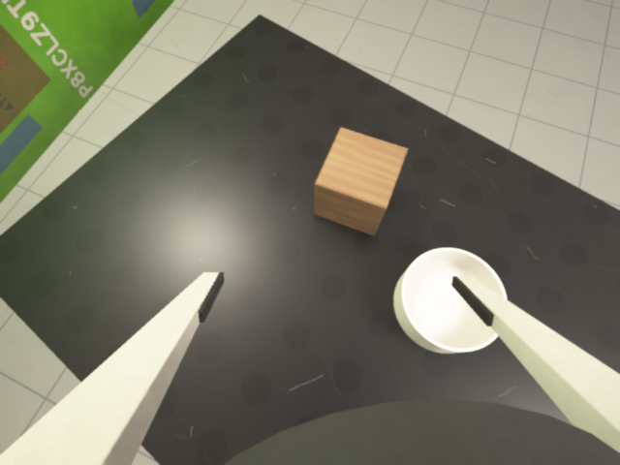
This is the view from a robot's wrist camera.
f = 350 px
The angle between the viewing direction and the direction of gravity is 22 degrees.
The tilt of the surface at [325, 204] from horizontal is 90 degrees.
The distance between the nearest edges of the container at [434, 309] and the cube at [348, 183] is 0.033 m.
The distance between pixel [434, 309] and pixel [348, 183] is 0.099 m.
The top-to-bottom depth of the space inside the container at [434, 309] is 0.019 m.
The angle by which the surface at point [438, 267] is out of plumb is 90 degrees.
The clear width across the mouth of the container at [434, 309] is 0.060 m.
